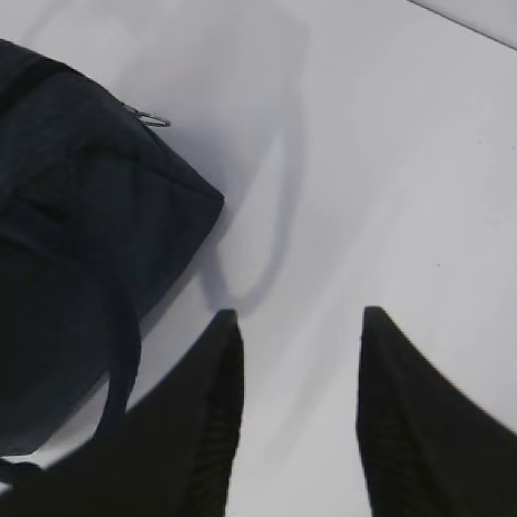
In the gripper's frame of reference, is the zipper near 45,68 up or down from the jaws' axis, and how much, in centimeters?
Up 3.4 centimeters
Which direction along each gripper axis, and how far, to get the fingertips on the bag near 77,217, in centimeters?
Left 10.2 centimeters; down 2.9 centimeters; forward 14.5 centimeters
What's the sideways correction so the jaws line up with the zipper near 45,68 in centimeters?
Left 12.0 centimeters
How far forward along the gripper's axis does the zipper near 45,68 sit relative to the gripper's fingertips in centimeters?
Around 18.5 centimeters
